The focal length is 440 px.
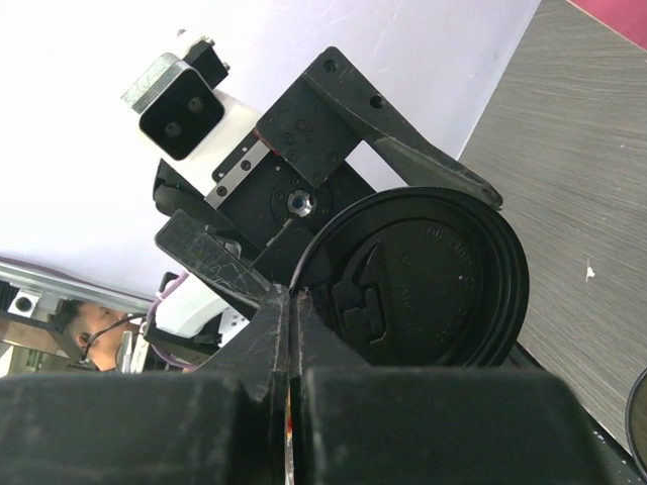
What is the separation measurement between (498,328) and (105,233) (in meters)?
0.708

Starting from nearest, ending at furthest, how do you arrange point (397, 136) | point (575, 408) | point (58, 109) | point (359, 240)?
point (575, 408) → point (359, 240) → point (397, 136) → point (58, 109)

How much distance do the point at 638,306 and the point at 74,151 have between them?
0.742 metres

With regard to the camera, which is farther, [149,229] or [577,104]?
[149,229]

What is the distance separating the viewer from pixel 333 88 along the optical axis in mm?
229

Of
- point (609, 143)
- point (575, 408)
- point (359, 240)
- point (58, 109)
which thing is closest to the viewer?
point (575, 408)

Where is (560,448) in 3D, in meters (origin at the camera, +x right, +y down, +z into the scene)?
(0.017, 0.015, 0.031)

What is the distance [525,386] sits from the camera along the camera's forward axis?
0.112 feet

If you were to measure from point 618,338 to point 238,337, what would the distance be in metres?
0.393

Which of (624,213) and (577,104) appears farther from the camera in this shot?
(577,104)

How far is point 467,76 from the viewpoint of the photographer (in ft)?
2.324

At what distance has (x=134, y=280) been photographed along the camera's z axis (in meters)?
0.762

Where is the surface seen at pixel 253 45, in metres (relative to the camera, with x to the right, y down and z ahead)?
(-0.105, -0.293, 0.648)

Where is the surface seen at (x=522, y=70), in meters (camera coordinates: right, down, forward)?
(0.275, -0.240, 0.622)

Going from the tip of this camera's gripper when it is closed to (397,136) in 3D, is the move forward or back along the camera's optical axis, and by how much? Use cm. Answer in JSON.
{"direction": "forward", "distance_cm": 7.0}

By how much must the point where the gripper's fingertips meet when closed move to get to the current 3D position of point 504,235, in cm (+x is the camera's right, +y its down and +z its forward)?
(7.3, -2.2, 0.5)

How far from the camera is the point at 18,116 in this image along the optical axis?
0.636m

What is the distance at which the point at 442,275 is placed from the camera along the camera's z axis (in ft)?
0.542

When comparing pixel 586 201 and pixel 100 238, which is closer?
pixel 586 201

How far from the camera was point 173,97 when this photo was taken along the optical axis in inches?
8.63

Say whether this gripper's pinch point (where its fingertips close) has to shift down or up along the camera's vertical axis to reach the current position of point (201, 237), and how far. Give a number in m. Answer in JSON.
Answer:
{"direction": "up", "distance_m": 0.022}

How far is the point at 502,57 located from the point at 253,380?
730mm

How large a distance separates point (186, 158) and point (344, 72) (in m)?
0.099

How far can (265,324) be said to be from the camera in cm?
10.6

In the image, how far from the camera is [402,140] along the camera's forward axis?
217 millimetres

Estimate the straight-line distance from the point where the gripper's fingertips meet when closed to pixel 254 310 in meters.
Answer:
0.079

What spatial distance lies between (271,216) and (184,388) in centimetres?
22.9
